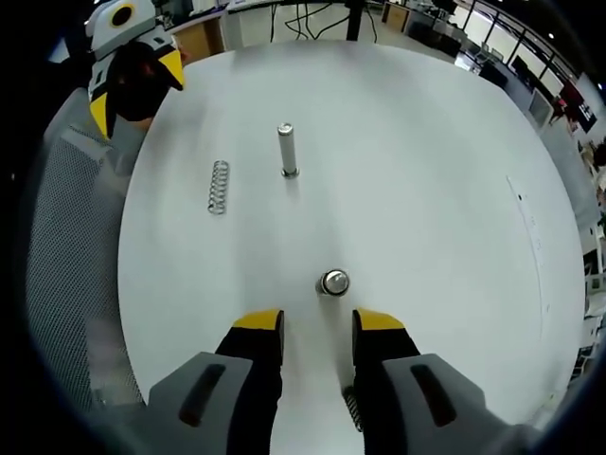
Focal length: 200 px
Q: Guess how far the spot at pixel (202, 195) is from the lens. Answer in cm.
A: 18
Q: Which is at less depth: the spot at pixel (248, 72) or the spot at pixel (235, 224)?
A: spot at pixel (235, 224)
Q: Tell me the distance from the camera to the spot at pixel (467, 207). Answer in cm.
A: 18
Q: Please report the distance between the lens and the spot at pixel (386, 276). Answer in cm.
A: 15
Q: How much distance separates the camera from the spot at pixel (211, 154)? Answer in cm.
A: 20
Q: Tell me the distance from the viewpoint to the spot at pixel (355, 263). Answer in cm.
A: 16
